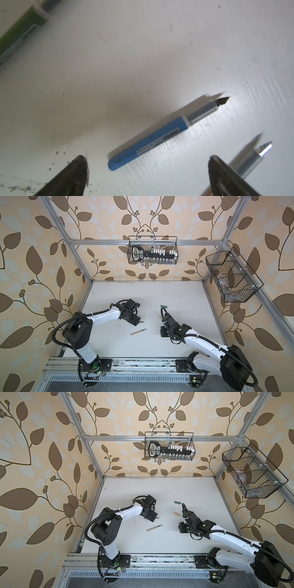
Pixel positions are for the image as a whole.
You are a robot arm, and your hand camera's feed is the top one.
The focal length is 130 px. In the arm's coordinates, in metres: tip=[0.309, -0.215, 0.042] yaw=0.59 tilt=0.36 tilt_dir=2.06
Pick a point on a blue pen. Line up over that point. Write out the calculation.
Blue pen: at (164, 134)
Spot straight below the gripper: (146, 146)
Gap right in the picture: about 0.016 m
Gap up in the picture: about 0.011 m
Picture right, in the arm's axes = (cos(yaw), sin(yaw)) = (cos(0.59), sin(0.59)) = (0.831, 0.556)
Picture up, in the arm's axes = (-sin(yaw), cos(yaw)) = (-0.556, 0.831)
Move = gap right * picture right + gap up * picture up = 0.016 * (0.831, 0.556) + 0.011 * (-0.556, 0.831) = (0.007, 0.018) m
Target = tip + move = (0.309, -0.215) + (0.007, 0.018) = (0.316, -0.197) m
Distance to move = sqrt(0.007^2 + 0.018^2) = 0.019 m
Lined up already (within 0.02 m)? 0.019 < 0.02, so yes
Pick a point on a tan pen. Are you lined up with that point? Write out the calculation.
Tan pen: at (250, 160)
Spot straight below the gripper: (146, 146)
Gap right in the picture: about 0.098 m
Gap up in the picture: about -0.016 m
Picture right, in the arm's axes = (cos(yaw), sin(yaw)) = (cos(0.59), sin(0.59)) = (0.831, 0.556)
Picture up, in the arm's axes = (-sin(yaw), cos(yaw)) = (-0.556, 0.831)
Move = gap right * picture right + gap up * picture up = 0.098 * (0.831, 0.556) + (-0.016) * (-0.556, 0.831) = (0.090, 0.041) m
Target = tip + move = (0.309, -0.215) + (0.090, 0.041) = (0.399, -0.174) m
Distance to move = sqrt(0.090^2 + 0.041^2) = 0.099 m
Lined up (within 0.02 m)? 0.099 >= 0.02, so no
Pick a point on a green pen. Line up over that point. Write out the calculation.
Green pen: at (7, 41)
Spot straight below the gripper: (146, 146)
Gap right in the picture: about -0.104 m
Gap up in the picture: about 0.083 m
Picture right, in the arm's axes = (cos(yaw), sin(yaw)) = (cos(0.59), sin(0.59)) = (0.831, 0.556)
Picture up, in the arm's axes = (-sin(yaw), cos(yaw)) = (-0.556, 0.831)
Move = gap right * picture right + gap up * picture up = -0.104 * (0.831, 0.556) + 0.083 * (-0.556, 0.831) = (-0.133, 0.011) m
Target = tip + move = (0.309, -0.215) + (-0.133, 0.011) = (0.176, -0.204) m
Distance to move = sqrt((-0.133)^2 + 0.011^2) = 0.133 m
Lined up already (within 0.02 m)? 0.133 >= 0.02, so no
